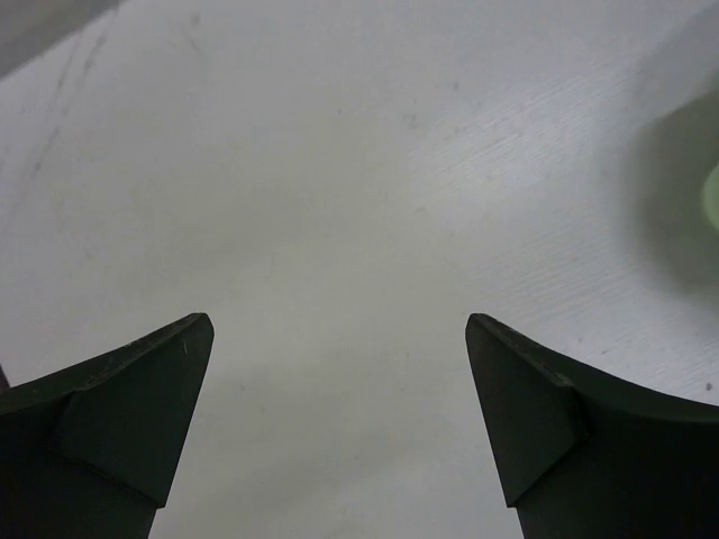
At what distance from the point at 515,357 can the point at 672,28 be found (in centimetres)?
35.7

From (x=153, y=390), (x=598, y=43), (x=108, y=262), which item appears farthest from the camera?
(x=108, y=262)

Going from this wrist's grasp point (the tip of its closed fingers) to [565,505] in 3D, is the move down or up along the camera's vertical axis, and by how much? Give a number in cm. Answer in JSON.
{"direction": "down", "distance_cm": 2.7}

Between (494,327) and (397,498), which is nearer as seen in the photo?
(494,327)

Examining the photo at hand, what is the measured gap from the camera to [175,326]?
0.13 m

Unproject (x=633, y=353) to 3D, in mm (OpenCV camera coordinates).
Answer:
(216, 59, 333)

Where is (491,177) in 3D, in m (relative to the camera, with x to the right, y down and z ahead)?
(0.109, -0.076, 0.341)

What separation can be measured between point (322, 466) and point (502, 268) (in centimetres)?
21.8

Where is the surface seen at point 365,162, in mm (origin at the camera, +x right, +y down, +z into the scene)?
(12, -91, 351)

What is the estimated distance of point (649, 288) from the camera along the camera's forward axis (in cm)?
33.0

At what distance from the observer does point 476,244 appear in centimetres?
34.4

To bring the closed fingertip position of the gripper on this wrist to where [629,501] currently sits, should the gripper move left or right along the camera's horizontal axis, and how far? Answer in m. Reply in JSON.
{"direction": "right", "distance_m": 0.047}

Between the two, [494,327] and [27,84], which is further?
[27,84]

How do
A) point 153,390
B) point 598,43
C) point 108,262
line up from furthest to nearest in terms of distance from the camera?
point 108,262
point 598,43
point 153,390

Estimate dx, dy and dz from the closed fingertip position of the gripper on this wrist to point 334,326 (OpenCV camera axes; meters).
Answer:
(-0.009, 0.025, 0.209)

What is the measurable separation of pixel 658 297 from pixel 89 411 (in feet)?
1.23

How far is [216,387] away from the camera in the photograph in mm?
372

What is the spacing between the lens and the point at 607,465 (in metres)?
0.07

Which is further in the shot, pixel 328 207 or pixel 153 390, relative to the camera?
pixel 328 207

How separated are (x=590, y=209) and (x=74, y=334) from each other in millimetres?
444

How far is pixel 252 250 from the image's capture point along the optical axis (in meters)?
0.36

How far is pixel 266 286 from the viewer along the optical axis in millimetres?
364

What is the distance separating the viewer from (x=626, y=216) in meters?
0.33

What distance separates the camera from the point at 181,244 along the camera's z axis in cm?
37.2

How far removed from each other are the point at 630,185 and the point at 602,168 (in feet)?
0.08

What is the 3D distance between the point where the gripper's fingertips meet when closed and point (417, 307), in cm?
20.9

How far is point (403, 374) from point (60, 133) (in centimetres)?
36.5
